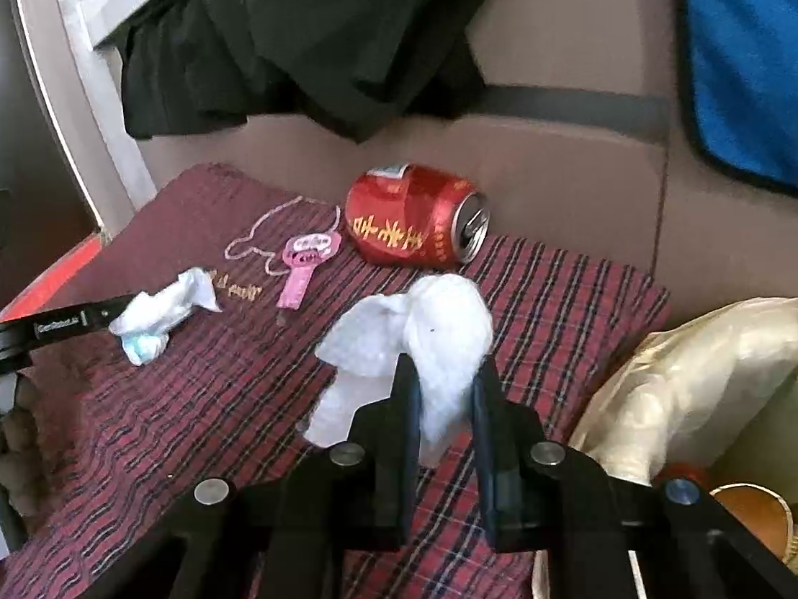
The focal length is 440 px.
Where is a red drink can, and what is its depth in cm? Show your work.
Pixel: (409, 215)
Edge pixels: (346, 210), (489, 222)
Apparent size = sqrt((489 - 346)^2 + (222 - 210)^2) = 144 px
True size: about 11.2 cm
Depth = focal length * true size / apparent size = 440 * 11.2 / 144 = 34.2 cm
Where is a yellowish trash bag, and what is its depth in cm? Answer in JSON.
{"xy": [789, 397], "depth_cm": 21.4}
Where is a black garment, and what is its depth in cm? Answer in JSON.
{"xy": [345, 27], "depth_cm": 26.2}
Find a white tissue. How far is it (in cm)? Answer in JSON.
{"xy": [145, 326], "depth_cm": 27.5}
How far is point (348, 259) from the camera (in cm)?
36.0
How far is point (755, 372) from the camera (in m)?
0.22
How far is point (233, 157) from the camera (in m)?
0.52
